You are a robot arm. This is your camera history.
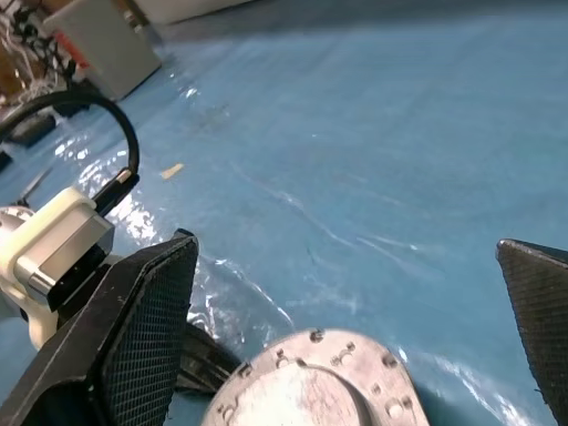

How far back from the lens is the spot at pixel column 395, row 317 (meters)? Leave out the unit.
0.209
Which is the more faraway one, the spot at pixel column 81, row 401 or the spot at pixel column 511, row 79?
spot at pixel column 511, row 79
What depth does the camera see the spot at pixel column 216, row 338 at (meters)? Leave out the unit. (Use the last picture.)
0.255
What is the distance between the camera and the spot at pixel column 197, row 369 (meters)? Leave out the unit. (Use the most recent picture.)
0.219
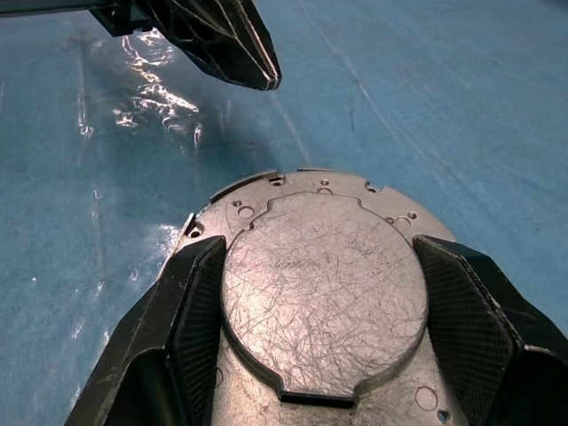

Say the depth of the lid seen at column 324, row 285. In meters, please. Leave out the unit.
0.089
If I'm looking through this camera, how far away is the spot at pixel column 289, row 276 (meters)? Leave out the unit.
0.091
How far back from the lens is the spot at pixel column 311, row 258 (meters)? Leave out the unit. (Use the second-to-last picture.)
0.262
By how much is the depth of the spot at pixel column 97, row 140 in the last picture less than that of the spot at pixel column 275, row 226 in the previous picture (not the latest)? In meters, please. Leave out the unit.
0.118
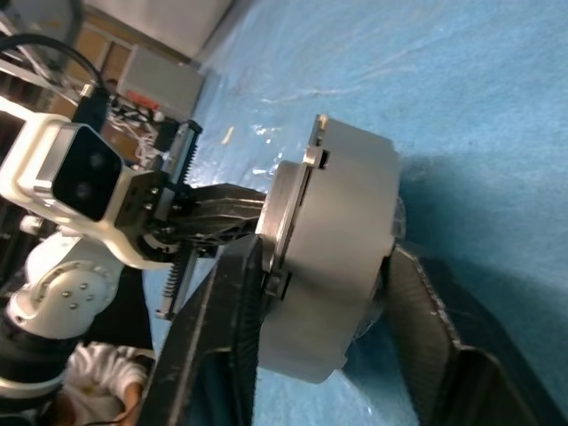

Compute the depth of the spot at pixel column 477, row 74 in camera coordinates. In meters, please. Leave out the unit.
0.130
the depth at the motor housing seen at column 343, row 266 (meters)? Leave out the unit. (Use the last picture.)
0.088
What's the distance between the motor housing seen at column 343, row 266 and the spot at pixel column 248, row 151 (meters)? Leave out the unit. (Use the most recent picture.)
0.254
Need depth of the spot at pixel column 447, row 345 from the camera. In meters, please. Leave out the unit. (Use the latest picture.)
0.061
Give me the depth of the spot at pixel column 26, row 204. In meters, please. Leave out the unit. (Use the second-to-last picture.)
0.153
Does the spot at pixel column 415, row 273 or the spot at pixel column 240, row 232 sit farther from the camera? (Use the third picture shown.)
spot at pixel column 240, row 232
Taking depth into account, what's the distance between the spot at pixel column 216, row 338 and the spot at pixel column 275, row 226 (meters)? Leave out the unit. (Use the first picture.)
0.083
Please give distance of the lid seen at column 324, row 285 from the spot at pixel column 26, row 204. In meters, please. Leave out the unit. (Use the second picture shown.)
0.140
